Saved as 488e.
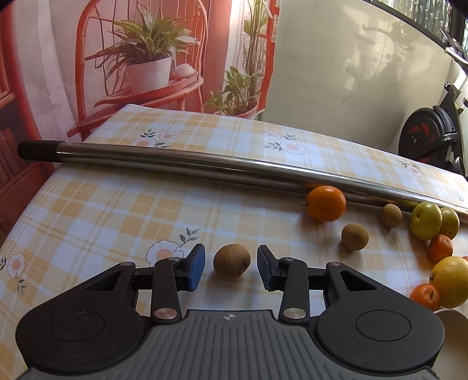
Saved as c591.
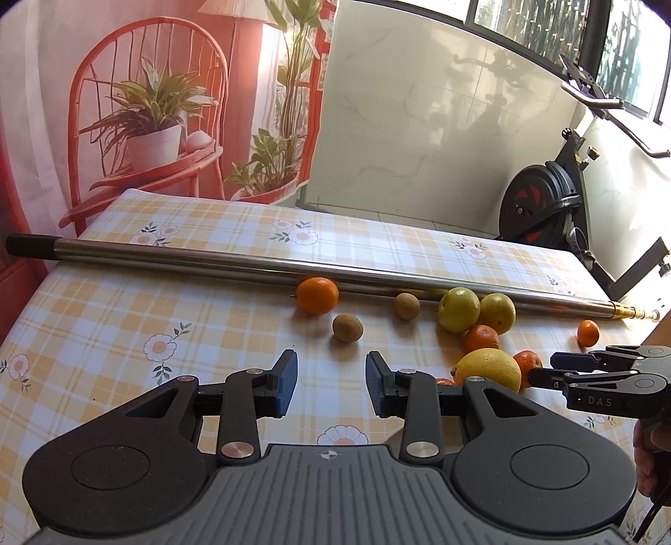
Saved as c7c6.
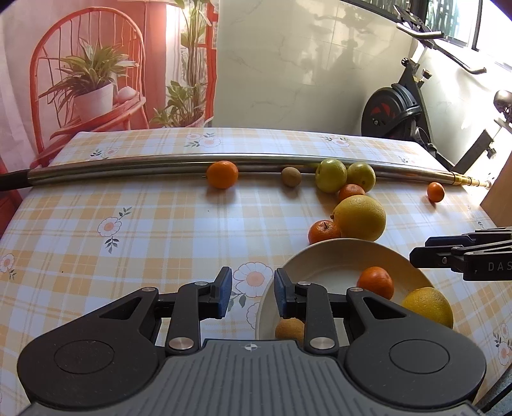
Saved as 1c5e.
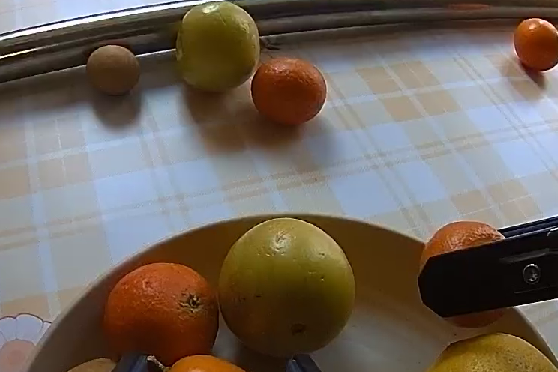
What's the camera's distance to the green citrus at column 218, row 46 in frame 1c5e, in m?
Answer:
roughly 0.268 m
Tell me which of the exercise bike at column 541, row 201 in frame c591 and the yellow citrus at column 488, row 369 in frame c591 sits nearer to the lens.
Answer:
the yellow citrus
